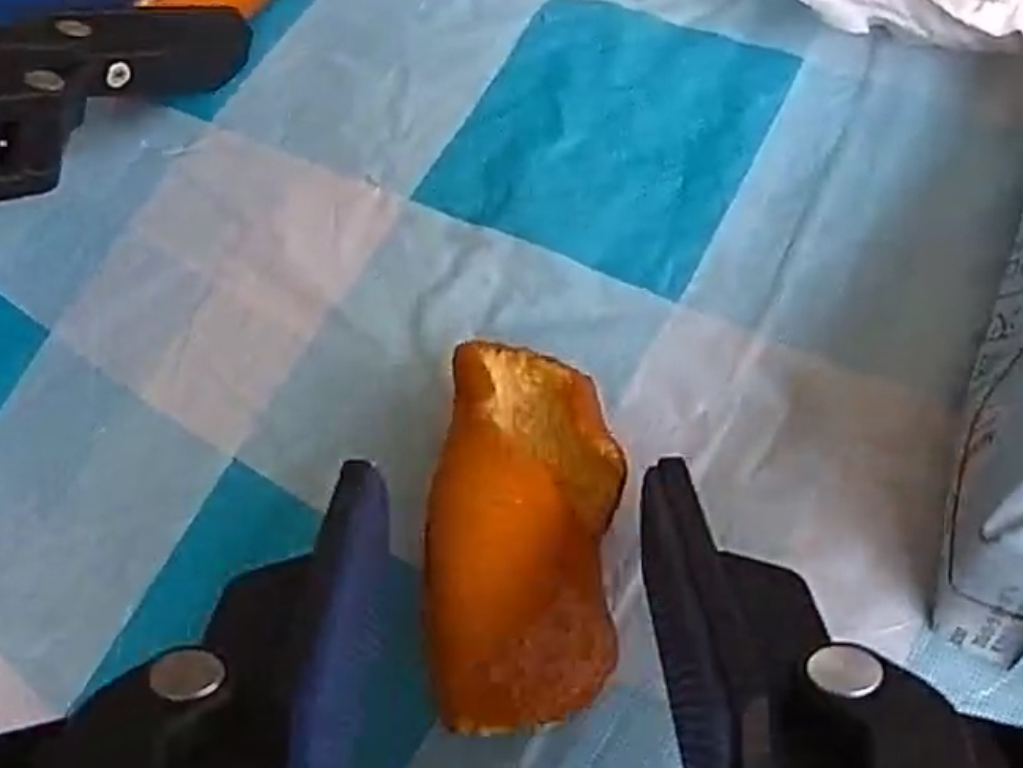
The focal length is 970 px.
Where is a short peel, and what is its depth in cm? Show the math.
Pixel: (517, 540)
Edge pixels: (425, 534), (604, 544)
Span in the image = sqrt((604 - 425)^2 + (544 - 534)^2) = 179 px
Physical span ≈ 2.3 cm
Depth = focal length * physical span / span in the image = 970 * 2.3 / 179 = 12.5 cm
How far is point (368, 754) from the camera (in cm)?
12.6
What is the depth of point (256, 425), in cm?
16.0
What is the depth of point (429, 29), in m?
0.201
